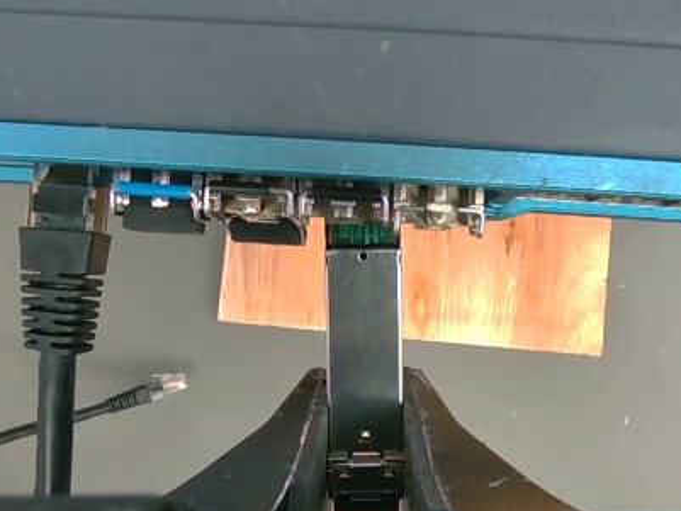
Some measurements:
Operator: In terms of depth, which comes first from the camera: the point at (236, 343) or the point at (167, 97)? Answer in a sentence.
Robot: Measured from the camera, the closer of the point at (236, 343) and the point at (167, 97) is the point at (167, 97).
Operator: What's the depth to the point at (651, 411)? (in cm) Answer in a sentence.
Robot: The image puts the point at (651, 411) at a depth of 38.1 centimeters.
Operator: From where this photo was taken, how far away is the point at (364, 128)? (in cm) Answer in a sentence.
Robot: Seen from the camera, the point at (364, 128) lies at a depth of 9.4 centimeters.
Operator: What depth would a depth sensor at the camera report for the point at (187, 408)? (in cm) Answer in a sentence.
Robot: Measured from the camera, the point at (187, 408) is 38.2 centimeters away.
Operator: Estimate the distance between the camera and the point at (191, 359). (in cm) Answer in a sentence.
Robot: Measured from the camera, the point at (191, 359) is 38.6 centimeters away.
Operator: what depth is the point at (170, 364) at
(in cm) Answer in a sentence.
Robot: In this image, the depth of the point at (170, 364) is roughly 38.5 centimeters.
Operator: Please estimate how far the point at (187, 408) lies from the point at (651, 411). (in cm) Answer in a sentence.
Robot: A string stretched from the point at (187, 408) to the point at (651, 411) would measure 27.3 centimeters.
